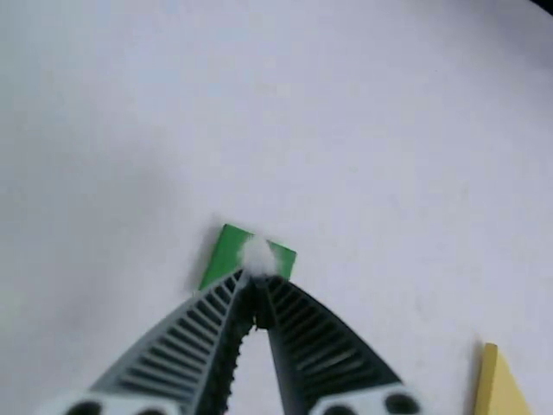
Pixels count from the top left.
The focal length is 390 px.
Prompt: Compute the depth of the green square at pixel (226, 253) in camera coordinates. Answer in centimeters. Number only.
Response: 17.0

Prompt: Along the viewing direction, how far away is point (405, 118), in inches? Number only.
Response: 9.0

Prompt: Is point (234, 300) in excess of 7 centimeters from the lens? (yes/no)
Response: Yes

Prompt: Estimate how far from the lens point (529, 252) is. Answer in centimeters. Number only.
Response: 23.2

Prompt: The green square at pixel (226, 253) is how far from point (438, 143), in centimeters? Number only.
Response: 14.4

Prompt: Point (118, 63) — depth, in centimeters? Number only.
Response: 18.7

